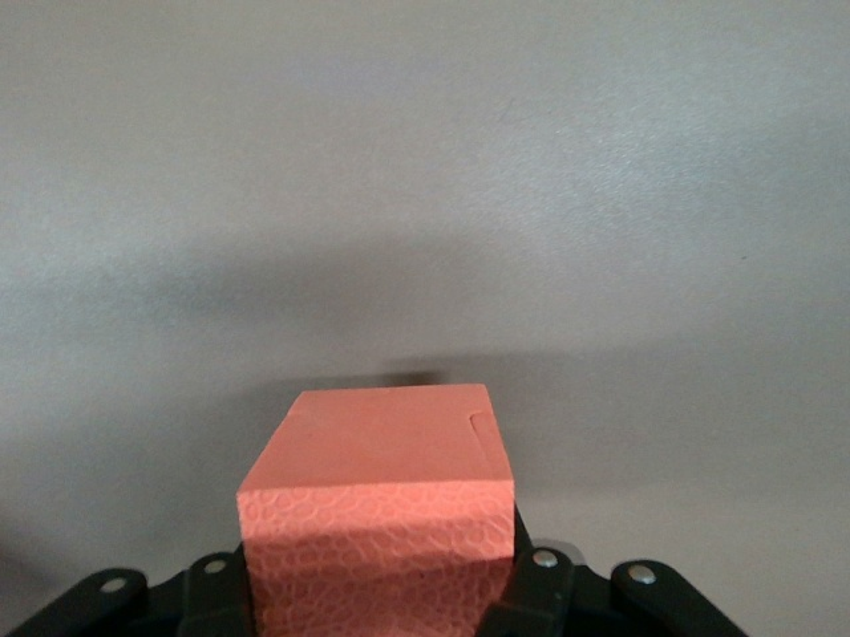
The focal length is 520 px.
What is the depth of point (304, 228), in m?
0.19
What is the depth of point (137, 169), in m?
0.19
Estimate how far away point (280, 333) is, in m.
0.20
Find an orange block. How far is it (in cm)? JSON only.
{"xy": [376, 500], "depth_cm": 10.7}
